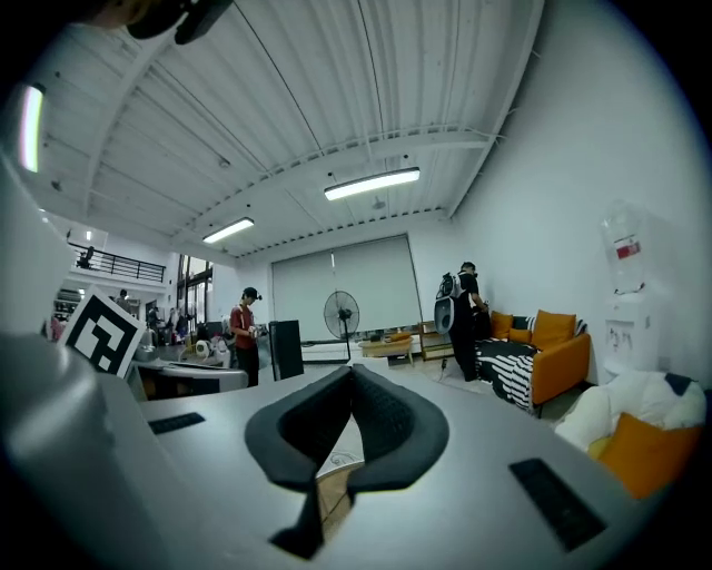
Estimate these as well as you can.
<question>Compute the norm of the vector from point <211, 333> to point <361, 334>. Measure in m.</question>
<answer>3.658 m</answer>
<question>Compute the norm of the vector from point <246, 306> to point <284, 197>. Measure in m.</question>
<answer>1.695 m</answer>
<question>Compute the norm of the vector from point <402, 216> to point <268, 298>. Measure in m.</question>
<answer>3.613 m</answer>
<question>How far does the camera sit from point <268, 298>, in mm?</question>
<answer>3821 mm</answer>
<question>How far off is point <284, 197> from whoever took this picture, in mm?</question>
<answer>2306 mm</answer>
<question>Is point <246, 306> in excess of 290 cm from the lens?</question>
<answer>no</answer>
